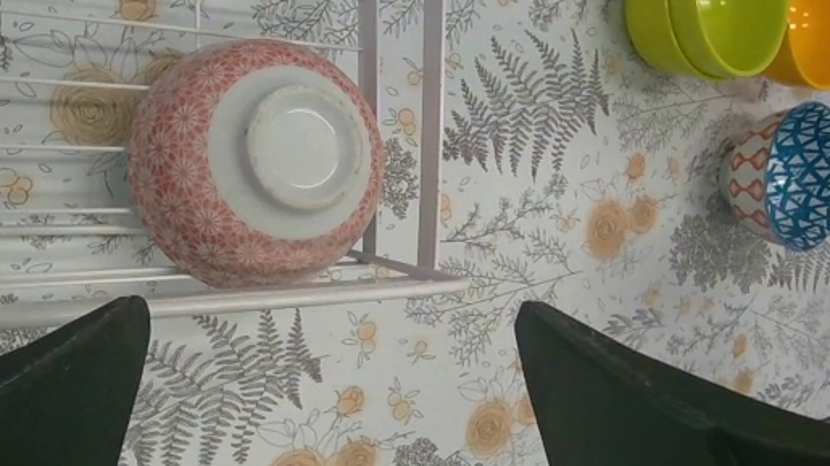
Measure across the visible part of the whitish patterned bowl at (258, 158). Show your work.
Physical size: about 10.6 cm
Opposite edges: (130, 171), (383, 153)
Size in the image = sqrt((383 - 130)^2 + (171 - 153)^2) = 254 px
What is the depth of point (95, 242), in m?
0.312
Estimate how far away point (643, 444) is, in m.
0.088
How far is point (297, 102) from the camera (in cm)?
24.0
